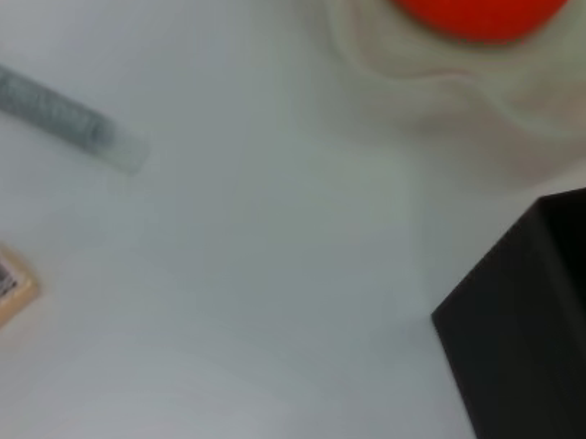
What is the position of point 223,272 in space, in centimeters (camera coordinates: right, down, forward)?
(-2.7, 2.1, 33.6)

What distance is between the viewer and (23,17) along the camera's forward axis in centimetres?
36.9

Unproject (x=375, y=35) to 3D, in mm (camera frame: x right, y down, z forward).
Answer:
(36, -81, 381)

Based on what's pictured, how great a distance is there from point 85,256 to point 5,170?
49 mm

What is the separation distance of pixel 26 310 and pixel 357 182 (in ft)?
0.455

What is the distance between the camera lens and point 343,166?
1.178ft

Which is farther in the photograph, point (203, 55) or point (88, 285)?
point (203, 55)

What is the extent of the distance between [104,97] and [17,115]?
0.035m

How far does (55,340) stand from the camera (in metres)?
0.320

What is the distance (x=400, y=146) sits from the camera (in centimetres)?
36.5

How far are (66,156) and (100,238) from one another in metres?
0.038

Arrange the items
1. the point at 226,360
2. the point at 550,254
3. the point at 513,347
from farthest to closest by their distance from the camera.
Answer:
the point at 226,360, the point at 513,347, the point at 550,254

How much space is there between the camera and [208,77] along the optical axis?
36.8 centimetres

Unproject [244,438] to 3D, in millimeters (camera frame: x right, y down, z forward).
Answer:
(-18, 78, 314)

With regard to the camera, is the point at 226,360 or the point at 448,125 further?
the point at 448,125

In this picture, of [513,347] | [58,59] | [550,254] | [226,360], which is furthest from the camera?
[58,59]

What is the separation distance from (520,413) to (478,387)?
3.0cm

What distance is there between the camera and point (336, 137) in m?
0.364

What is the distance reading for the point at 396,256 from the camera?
1.136ft

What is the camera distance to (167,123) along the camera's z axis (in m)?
0.358

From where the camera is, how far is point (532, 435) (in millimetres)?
276

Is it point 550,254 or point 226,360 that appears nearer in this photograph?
point 550,254

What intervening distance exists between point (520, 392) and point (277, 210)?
0.121 metres
